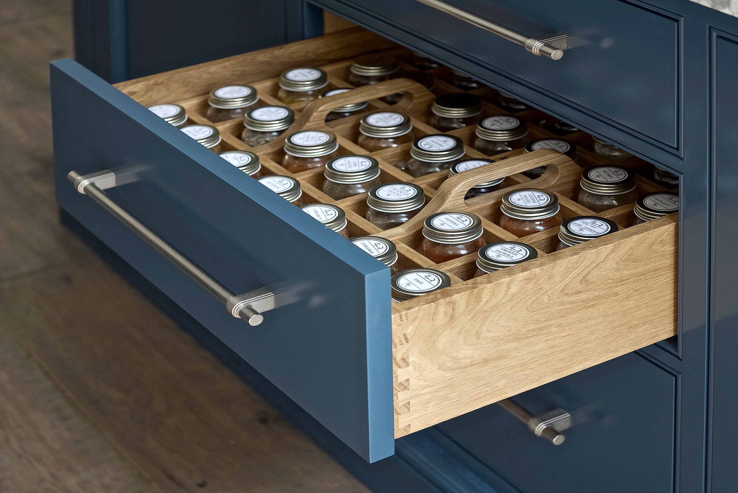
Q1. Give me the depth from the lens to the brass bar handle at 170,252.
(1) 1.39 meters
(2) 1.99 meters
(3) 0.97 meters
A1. 1

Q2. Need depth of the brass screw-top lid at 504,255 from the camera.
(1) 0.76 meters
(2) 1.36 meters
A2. 2

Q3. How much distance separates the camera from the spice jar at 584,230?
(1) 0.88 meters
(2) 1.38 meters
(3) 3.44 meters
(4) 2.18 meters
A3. 2

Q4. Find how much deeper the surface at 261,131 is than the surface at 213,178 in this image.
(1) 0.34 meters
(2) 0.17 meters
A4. 1

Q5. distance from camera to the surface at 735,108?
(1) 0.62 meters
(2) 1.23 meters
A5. 2

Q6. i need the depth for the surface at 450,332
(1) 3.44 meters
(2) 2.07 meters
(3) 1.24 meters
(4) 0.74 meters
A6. 3

